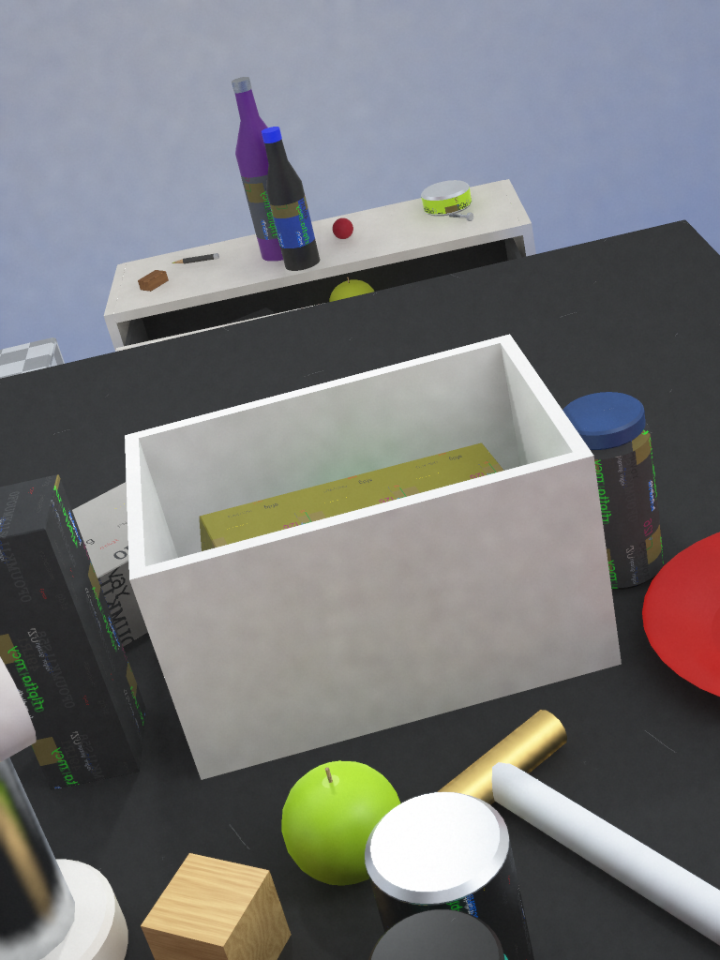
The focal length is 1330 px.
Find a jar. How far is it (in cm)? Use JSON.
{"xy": [622, 483], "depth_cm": 94.1}
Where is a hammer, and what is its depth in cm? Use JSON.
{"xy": [583, 826], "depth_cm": 77.3}
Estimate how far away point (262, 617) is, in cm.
85.5
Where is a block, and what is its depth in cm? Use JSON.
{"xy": [217, 914], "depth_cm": 73.4}
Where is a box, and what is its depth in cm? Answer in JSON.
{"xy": [64, 641], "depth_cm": 87.0}
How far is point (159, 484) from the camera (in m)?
1.01
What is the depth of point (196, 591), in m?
0.84
